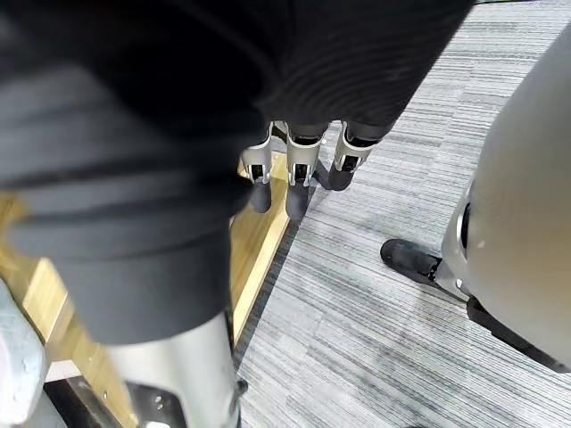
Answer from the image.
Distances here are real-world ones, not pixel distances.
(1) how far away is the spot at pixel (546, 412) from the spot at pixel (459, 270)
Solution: around 17.5 inches
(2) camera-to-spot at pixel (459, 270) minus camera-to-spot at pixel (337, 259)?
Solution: around -16.0 inches
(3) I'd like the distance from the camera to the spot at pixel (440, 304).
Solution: around 19.4 inches
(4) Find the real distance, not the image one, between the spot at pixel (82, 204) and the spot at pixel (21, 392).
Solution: around 13.2 inches
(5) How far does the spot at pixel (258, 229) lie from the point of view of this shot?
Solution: around 22.8 inches
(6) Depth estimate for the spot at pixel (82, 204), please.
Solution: around 1.8 inches
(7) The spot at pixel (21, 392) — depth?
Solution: around 9.8 inches
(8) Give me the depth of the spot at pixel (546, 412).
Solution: around 15.9 inches
